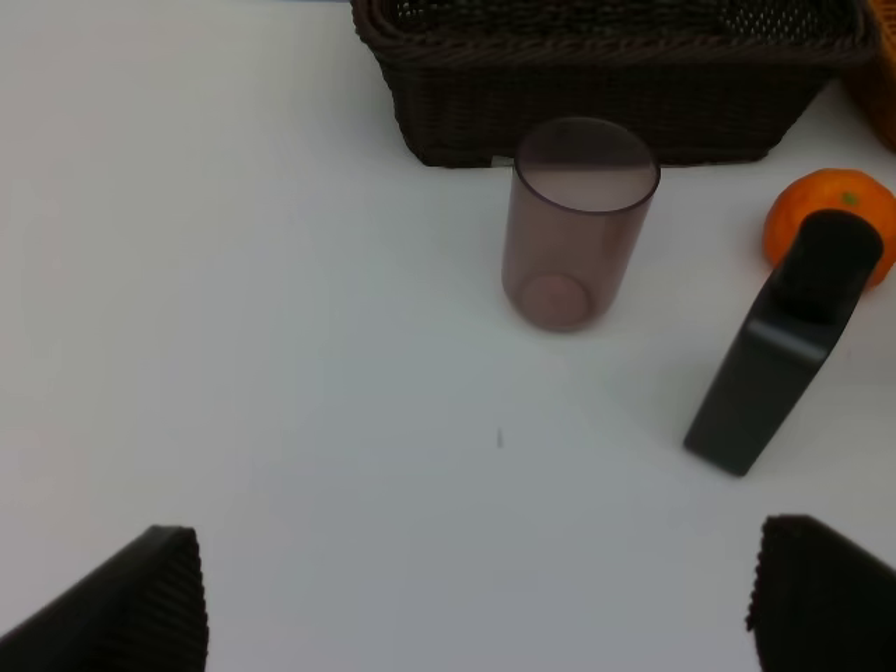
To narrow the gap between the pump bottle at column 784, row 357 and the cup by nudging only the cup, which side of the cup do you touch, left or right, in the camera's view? left
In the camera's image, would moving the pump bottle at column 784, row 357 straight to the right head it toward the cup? no
